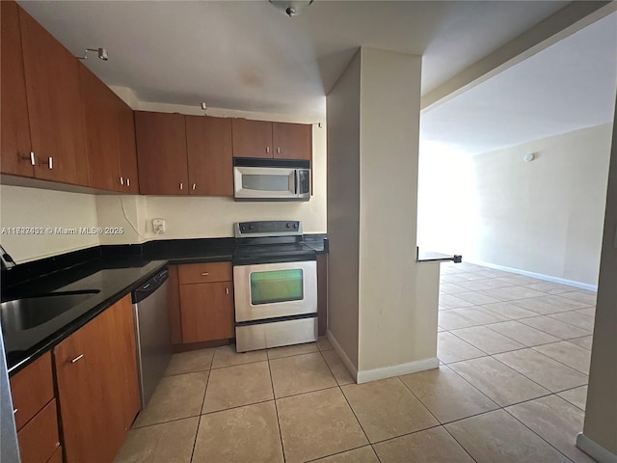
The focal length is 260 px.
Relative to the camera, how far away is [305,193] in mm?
2670

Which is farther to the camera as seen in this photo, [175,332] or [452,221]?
[452,221]

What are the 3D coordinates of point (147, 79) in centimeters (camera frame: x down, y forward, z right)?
(-126, 213, -134)

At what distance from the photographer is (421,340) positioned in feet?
6.77

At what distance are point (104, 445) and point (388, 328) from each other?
69.6 inches

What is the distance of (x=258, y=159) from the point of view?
2.60 m

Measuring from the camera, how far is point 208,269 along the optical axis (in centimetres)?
228

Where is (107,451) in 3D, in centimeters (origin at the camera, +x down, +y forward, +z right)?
(105, 123, -96)

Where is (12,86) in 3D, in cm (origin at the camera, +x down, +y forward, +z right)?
(-61, 109, -125)

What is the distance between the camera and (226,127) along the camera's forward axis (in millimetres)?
2500

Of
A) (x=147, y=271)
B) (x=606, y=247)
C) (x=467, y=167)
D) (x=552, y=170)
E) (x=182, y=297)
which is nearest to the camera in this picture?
(x=606, y=247)

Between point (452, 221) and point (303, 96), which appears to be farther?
point (452, 221)

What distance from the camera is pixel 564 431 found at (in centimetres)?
150

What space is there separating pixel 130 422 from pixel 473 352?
8.69ft

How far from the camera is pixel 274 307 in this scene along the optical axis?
236cm

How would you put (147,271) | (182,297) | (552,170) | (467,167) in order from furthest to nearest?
(467,167), (552,170), (182,297), (147,271)

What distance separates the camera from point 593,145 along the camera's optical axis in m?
3.86

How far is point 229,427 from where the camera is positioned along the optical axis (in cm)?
156

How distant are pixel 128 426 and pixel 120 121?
7.01 feet

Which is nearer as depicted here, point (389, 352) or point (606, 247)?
point (606, 247)

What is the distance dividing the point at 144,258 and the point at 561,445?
3.09 m

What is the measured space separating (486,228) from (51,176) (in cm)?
676

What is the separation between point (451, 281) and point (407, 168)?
3590mm
